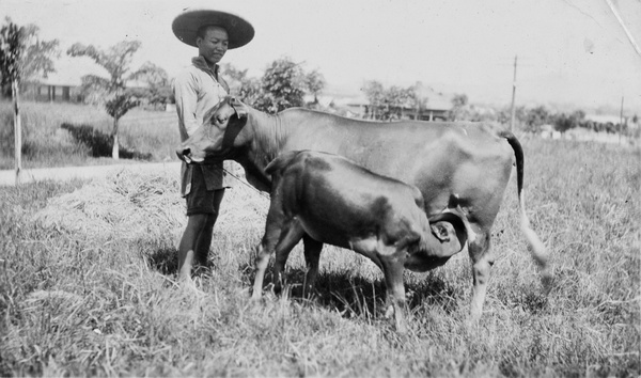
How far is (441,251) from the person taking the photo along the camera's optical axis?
3.87 m

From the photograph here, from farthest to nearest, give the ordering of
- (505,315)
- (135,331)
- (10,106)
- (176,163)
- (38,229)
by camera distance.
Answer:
(176,163) → (10,106) → (38,229) → (505,315) → (135,331)

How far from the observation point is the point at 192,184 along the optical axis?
4805 mm

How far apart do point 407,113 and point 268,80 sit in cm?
3214

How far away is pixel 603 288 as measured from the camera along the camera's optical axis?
488cm

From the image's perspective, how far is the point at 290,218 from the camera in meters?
4.14

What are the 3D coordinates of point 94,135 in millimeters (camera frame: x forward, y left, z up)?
(17406, 7314, 1746)

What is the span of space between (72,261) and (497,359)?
3.58 meters

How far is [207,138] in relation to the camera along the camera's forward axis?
172 inches

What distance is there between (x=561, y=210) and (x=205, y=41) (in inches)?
231

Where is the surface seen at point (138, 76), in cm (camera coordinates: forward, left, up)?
(1794, 608, 376)

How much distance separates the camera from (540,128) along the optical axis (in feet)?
219

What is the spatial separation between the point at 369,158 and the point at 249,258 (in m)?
1.72

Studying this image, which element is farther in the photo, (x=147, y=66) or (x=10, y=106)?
(x=147, y=66)

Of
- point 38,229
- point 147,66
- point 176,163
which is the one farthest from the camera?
point 147,66

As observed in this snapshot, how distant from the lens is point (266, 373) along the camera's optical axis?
3.15 m

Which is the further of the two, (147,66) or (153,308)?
(147,66)

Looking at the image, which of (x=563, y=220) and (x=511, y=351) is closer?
(x=511, y=351)

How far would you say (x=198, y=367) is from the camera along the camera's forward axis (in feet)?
10.3

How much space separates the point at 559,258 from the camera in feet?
18.5

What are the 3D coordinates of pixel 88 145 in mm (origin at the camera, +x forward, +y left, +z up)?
(16719, 7224, 1345)

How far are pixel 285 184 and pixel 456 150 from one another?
1433 millimetres

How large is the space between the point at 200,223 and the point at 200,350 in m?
1.75
